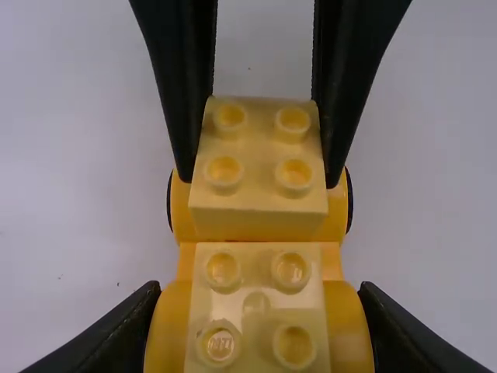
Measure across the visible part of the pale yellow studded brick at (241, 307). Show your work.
True span ~ 3.2 cm
Endpoints: (189, 307), (325, 307)
Apparent span = 325 - 189 = 136 px
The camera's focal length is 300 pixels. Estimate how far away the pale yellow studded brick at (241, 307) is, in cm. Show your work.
Distance from the camera = focal length * true span / apparent span = 300 * 3.2 / 136 = 7.1 cm
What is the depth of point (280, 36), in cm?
17.5
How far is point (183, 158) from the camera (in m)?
0.077
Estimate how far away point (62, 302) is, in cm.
10.8
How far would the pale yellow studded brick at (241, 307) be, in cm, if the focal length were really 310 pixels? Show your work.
Distance from the camera = focal length * true span / apparent span = 310 * 3.2 / 136 = 7.3 cm
